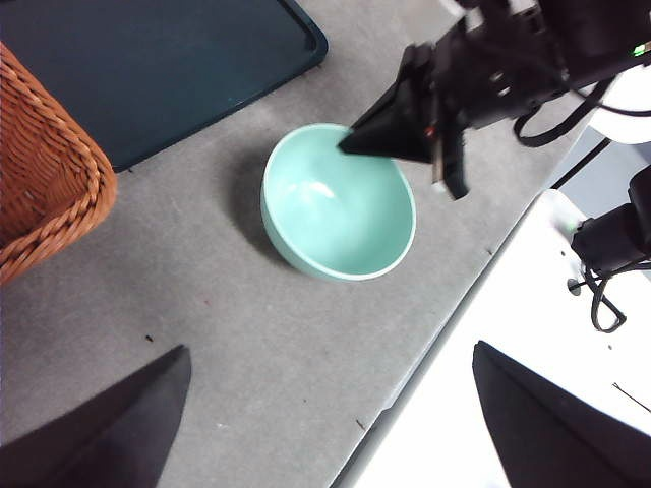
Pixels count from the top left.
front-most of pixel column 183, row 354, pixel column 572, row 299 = pixel column 183, row 354
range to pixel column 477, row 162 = 50.1 centimeters
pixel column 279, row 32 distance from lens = 44.4 centimeters
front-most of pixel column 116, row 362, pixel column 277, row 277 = pixel column 116, row 362
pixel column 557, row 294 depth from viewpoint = 47.6 centimeters
